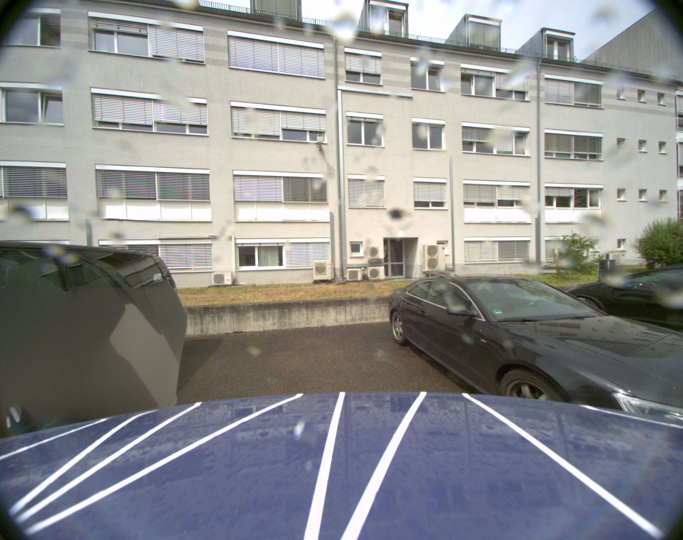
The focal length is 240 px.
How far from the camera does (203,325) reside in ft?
18.0

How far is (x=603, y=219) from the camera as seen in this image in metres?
14.5

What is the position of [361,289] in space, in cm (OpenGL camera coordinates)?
(77, -69, -1005)

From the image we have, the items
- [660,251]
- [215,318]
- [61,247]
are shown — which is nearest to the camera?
[215,318]

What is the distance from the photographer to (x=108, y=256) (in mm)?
9875

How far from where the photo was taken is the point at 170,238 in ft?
33.5

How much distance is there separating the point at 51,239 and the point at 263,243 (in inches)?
316

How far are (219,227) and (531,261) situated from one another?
16.5 meters

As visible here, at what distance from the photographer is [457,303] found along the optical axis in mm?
2952

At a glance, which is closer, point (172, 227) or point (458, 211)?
point (172, 227)

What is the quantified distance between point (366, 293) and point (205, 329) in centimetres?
516

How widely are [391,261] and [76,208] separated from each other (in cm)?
1421

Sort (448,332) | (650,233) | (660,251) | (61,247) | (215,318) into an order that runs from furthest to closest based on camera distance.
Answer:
(650,233)
(660,251)
(61,247)
(215,318)
(448,332)

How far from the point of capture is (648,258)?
11.0 m

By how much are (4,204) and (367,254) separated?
1455cm

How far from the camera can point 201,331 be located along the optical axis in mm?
5417

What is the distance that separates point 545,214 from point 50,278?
60.9 ft

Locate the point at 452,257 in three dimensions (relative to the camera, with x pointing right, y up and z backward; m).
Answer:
(5.74, 0.78, -12.61)

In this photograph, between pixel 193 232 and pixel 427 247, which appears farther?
pixel 427 247

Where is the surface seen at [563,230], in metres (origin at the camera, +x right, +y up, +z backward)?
(12.80, 2.44, -13.93)

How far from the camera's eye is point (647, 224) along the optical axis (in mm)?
15038

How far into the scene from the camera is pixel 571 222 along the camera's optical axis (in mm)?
14158

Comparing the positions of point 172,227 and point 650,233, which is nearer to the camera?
point 172,227
